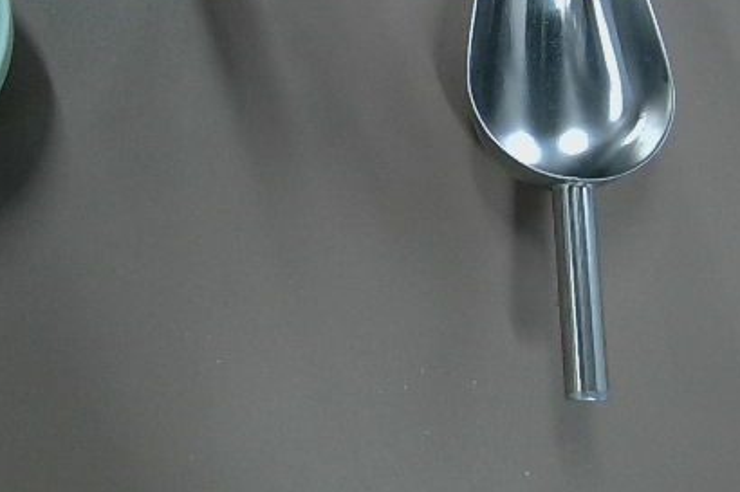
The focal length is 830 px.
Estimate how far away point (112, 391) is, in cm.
37.8
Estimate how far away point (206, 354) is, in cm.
38.4
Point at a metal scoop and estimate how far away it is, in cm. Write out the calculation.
Position in the image: (569, 80)
Edges: (508, 166), (668, 129)
Size in the image = √((668 - 508)² + (166 - 129)²) = 164 px
Actual size ≈ 7.7 cm
Distance from the camera = focal length · actual size / size in the image = 830 · 7.7 / 164 = 39.0 cm
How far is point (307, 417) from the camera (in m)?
0.387
